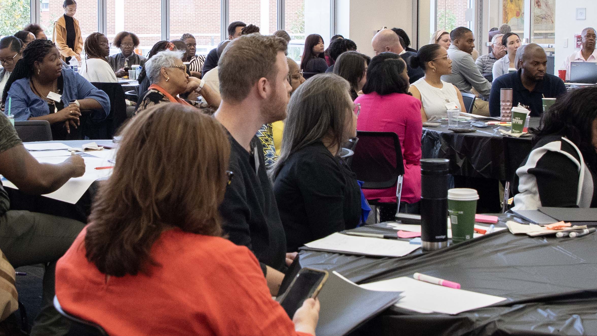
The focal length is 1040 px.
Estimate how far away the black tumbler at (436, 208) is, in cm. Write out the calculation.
Endpoints: (435, 158), (432, 248)
Physical span ~ 26.3 cm
Span in pixels = sqrt((435 - 432)**2 + (248 - 158)**2) = 90 px
Depth = focal length * physical span / span in pixels = 1040 * 26.3 / 90 = 303.9 cm
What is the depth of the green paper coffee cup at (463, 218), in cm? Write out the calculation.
Endpoints: (463, 187), (463, 242)
Physical span ~ 16.2 cm
Span in pixels = 242 - 187 = 55 px
Depth = focal length * physical span / span in pixels = 1040 * 16.2 / 55 = 306.3 cm
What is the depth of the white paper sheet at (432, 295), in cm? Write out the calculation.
Endpoints: (361, 286), (504, 299)
Physical span ~ 34.4 cm
Span in pixels = sqrt((504 - 361)**2 + (299 - 286)**2) = 144 px
Depth = focal length * physical span / span in pixels = 1040 * 34.4 / 144 = 248.4 cm
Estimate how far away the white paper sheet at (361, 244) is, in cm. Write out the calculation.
Endpoints: (303, 246), (419, 246)
Physical span ~ 34.2 cm
Span in pixels = 419 - 303 = 116 px
Depth = focal length * physical span / span in pixels = 1040 * 34.2 / 116 = 306.6 cm
